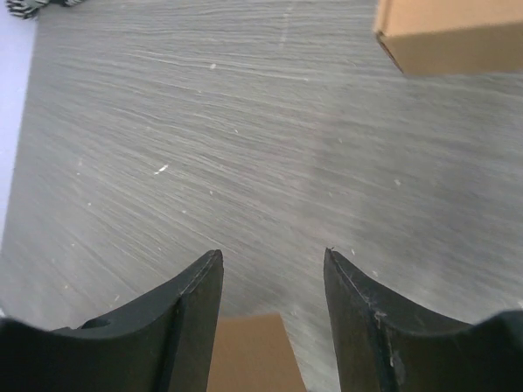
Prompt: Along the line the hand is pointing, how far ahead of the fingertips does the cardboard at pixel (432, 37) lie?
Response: approx. 93 mm

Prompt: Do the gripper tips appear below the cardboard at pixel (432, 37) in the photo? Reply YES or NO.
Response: YES

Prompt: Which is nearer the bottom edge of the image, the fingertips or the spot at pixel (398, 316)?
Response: the spot at pixel (398, 316)

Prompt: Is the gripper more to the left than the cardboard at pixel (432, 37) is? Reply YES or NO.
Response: YES

